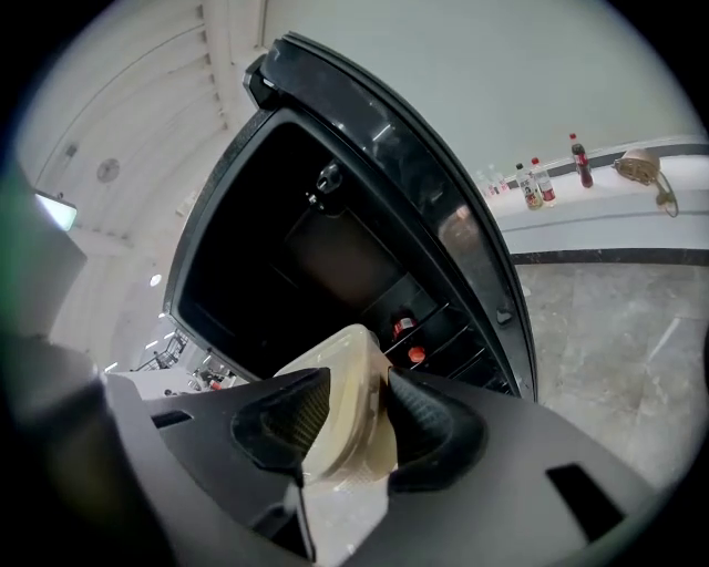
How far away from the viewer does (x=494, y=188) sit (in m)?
0.761

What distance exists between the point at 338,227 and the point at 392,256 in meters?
0.182

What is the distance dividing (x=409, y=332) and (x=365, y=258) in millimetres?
259

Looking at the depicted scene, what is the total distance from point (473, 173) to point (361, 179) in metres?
1.128

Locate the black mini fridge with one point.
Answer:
[276, 233]

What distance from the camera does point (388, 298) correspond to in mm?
543

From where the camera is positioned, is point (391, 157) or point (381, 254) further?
point (381, 254)

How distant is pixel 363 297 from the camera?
21.57 inches

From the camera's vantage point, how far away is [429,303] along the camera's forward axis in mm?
546

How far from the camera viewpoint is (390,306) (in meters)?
0.547

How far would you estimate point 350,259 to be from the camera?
502 millimetres

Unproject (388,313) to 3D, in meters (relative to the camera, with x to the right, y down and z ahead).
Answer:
(0.104, 0.096, 0.558)

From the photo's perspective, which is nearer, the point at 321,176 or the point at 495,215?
the point at 321,176

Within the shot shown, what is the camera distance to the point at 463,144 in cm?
71.5

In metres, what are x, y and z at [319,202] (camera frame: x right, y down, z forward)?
(-0.050, -0.111, 0.207)

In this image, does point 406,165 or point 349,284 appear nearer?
point 406,165

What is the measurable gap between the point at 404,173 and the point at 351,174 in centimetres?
6.1

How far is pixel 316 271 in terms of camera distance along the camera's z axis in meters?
0.514
